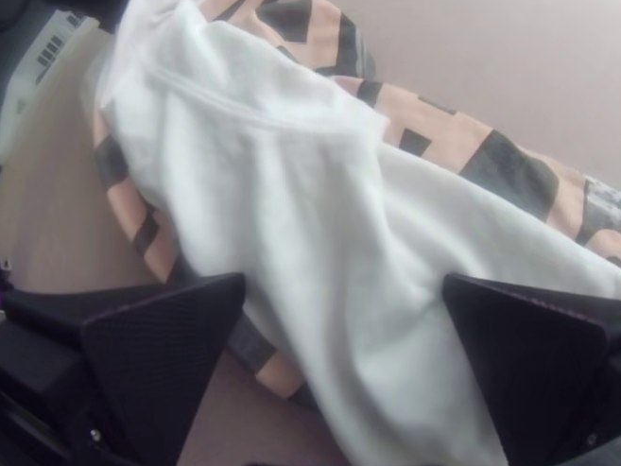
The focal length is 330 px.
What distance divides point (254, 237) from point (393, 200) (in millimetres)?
44

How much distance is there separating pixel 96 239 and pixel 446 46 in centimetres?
26.4

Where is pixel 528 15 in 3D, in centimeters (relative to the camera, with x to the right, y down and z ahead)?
(13.0, -13.0, 13.0)

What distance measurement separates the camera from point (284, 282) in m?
0.09

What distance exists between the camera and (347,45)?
0.14m

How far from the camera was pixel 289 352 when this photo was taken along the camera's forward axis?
0.322 feet

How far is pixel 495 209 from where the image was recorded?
0.09m

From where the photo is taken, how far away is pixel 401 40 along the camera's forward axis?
15.3 cm

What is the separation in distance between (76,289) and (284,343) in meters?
0.21

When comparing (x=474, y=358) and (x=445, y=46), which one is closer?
(x=474, y=358)

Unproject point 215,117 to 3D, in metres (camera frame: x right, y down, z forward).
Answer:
(-0.034, -0.039, 0.105)

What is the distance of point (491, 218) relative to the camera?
8.7cm

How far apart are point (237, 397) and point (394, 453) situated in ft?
0.29

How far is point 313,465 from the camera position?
0.421ft

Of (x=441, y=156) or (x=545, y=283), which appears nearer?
(x=545, y=283)

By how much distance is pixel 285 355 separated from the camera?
0.10 metres

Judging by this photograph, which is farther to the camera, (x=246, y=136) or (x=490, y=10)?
(x=490, y=10)
